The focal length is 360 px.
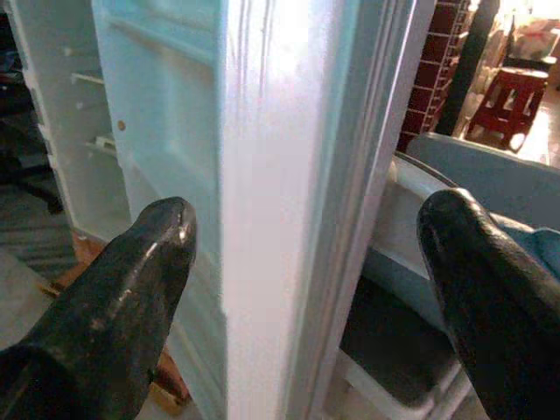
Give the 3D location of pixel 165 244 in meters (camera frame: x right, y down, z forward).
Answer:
(-0.025, 0.008, 0.079)

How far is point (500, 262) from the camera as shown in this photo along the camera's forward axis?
0.068 metres

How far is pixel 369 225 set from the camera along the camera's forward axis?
0.894 ft

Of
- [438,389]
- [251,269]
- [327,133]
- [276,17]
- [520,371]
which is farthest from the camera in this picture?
[438,389]

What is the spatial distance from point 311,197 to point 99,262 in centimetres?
18.3

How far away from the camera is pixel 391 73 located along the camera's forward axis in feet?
0.679

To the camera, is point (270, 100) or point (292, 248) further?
point (292, 248)

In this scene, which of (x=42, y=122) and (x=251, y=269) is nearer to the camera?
(x=251, y=269)

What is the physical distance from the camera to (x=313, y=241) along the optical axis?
26.0 cm

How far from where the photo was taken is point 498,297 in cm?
6.6

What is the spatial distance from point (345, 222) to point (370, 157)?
53mm

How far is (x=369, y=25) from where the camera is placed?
190 millimetres

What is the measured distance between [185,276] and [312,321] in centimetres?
24.5

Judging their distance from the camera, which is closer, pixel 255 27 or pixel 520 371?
pixel 520 371

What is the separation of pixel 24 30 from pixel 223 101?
761 millimetres

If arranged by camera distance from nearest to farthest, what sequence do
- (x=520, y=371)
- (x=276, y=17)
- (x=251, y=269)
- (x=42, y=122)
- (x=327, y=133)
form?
(x=520, y=371)
(x=276, y=17)
(x=327, y=133)
(x=251, y=269)
(x=42, y=122)

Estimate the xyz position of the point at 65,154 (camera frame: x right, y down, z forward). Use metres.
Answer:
(-0.528, -0.130, 0.872)

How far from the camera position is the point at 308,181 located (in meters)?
0.235

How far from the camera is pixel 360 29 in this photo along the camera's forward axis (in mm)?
191

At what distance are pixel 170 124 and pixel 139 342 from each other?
1.611 ft

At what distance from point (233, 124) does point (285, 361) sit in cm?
24.9

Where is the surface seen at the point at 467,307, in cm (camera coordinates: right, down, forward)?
(4.0, 2.1, 7.4)

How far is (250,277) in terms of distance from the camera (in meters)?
0.275
